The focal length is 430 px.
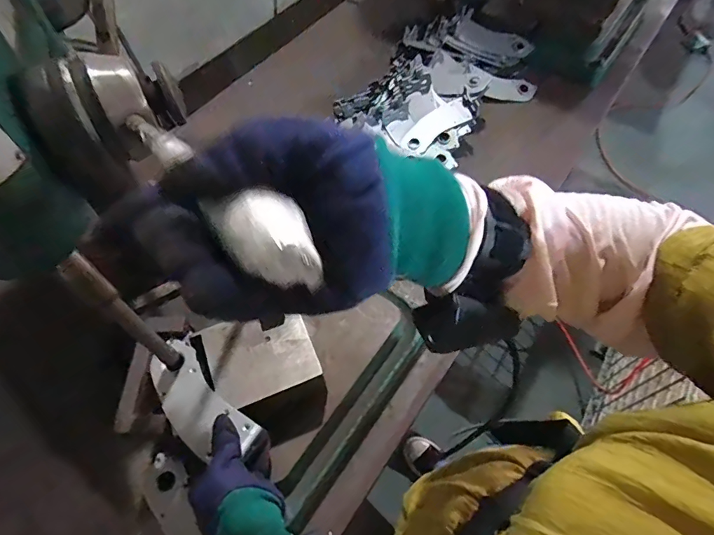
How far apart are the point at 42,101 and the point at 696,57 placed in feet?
9.371

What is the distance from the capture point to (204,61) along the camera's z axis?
1.395m

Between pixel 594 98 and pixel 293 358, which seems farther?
pixel 594 98

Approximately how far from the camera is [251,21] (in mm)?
1482

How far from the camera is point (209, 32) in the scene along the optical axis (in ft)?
4.440

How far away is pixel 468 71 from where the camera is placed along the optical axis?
0.939m

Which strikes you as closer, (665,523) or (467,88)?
(665,523)

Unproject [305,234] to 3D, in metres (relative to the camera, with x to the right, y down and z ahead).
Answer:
(-0.023, -0.015, 0.191)

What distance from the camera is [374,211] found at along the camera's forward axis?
0.666ft

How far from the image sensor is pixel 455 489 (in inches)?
14.96

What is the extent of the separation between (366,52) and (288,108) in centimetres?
23.6

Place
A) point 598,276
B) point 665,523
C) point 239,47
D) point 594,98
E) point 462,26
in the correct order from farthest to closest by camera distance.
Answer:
1. point 239,47
2. point 594,98
3. point 462,26
4. point 598,276
5. point 665,523

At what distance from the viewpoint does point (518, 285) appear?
270 mm

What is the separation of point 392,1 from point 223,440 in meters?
1.289

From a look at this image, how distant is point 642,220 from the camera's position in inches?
11.29

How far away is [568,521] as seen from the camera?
22.5 centimetres

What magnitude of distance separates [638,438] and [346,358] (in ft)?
1.336

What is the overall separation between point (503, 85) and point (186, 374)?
2.966 ft

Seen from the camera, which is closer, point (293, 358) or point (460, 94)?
point (293, 358)

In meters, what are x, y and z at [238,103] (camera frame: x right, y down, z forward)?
(-0.283, -0.391, 1.015)

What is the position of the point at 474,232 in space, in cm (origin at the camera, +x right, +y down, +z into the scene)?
(6.5, -2.0, 24.0)

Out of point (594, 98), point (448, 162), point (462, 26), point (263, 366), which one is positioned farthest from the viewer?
point (594, 98)

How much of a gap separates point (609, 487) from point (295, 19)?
1.835 meters
